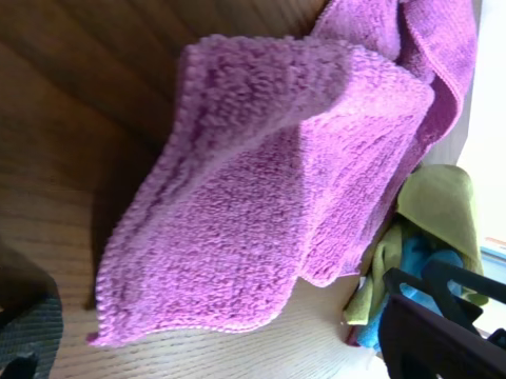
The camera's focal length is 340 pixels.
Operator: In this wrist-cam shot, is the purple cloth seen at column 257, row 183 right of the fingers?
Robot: yes
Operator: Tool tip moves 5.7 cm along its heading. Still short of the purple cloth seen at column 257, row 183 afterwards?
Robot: no
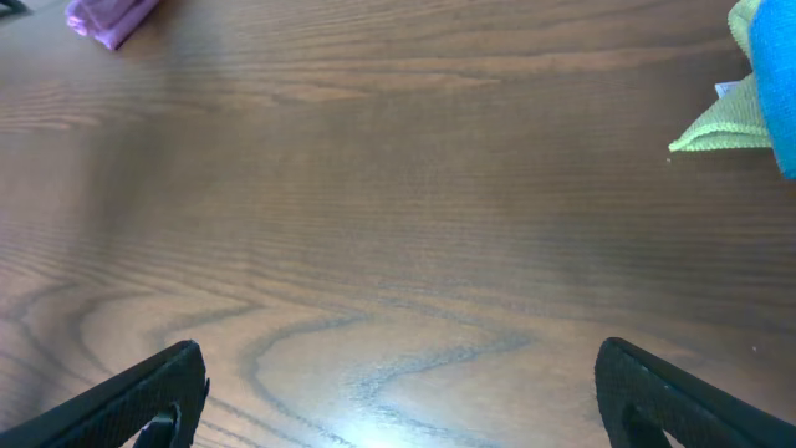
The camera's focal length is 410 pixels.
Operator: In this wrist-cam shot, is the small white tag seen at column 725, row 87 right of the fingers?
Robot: yes
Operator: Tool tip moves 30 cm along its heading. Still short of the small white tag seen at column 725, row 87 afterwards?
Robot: no
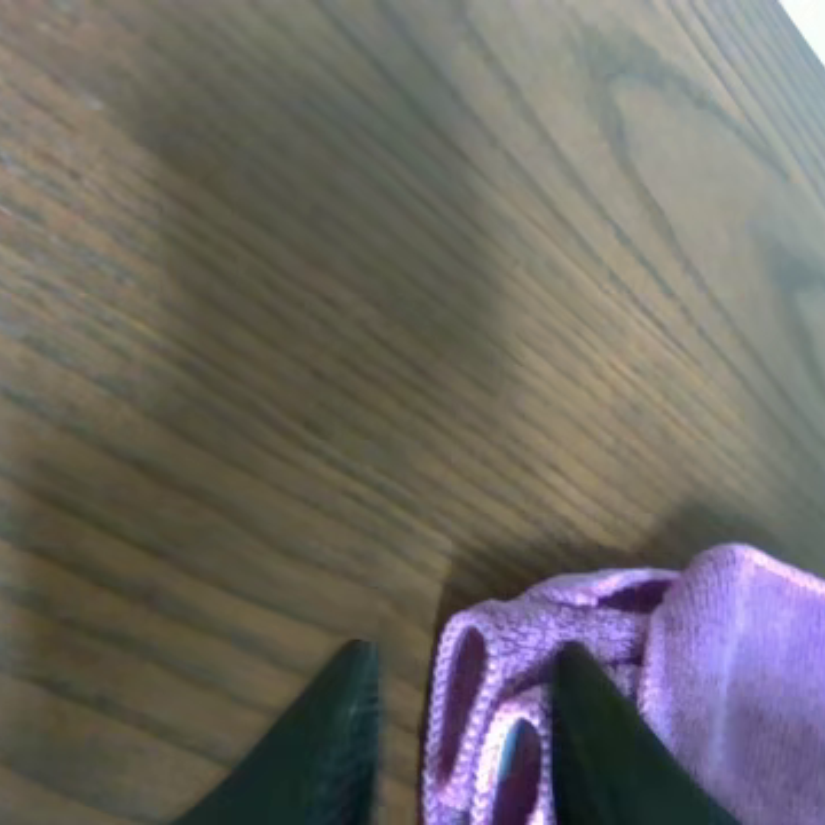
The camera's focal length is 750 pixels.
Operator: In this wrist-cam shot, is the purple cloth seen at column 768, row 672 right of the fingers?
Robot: yes
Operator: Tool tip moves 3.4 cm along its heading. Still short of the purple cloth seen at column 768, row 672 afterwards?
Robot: yes
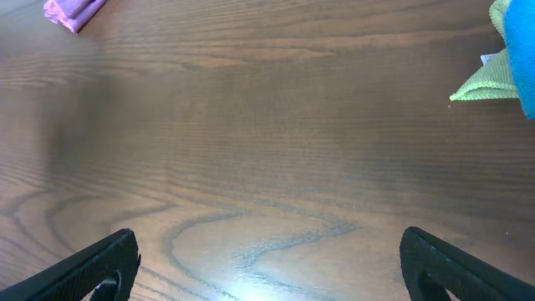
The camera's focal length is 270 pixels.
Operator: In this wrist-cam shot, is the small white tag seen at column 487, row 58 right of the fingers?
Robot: yes
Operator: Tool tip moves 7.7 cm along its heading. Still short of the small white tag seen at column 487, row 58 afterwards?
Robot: yes
